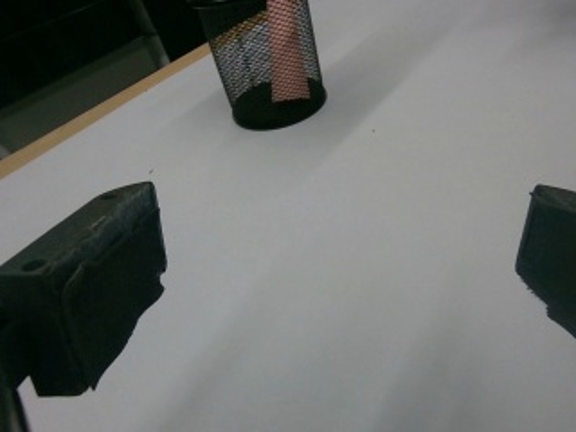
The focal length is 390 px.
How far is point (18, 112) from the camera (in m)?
1.46
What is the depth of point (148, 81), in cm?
50.2
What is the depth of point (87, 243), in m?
0.07
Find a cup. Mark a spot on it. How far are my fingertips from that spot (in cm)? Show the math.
Where the fingertips would meet: at (348, 238), depth ≈ 11.2 cm
Cup: at (270, 62), depth ≈ 28.0 cm
Ahead = object depth − fingertip depth = 28.0 − 11.2 = 16.8 cm
Right of the fingertips ≈ -4.0 cm
Down from the fingertips ≈ -11.7 cm
Total distance = √(ahead² + right² + down²) = √(16.8² + (-4.0)² + (-11.7)²) = 20.9 cm
